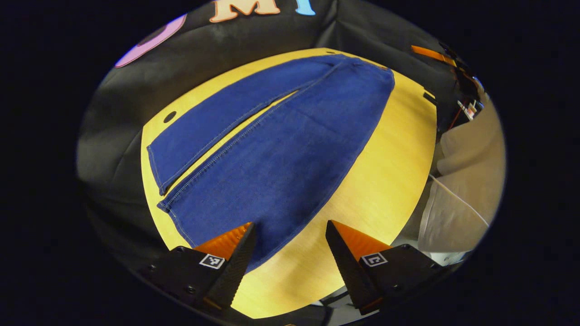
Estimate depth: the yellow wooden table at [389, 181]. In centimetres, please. 15.0 centimetres
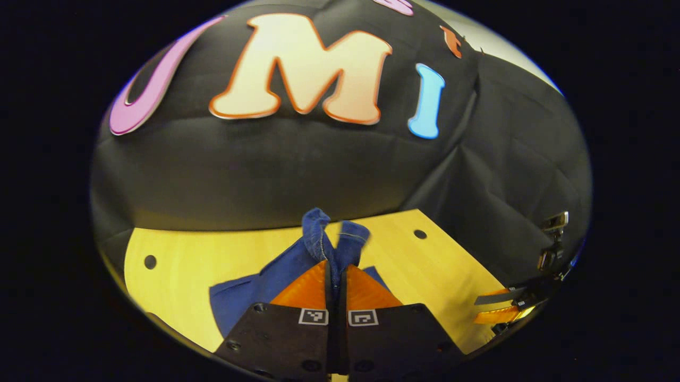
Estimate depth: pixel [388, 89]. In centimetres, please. 31.6 centimetres
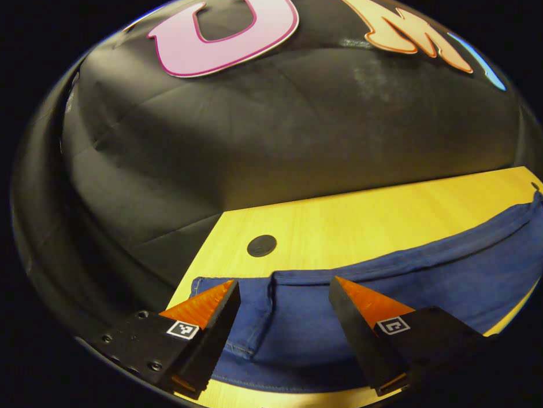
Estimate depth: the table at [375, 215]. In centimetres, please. 29.3 centimetres
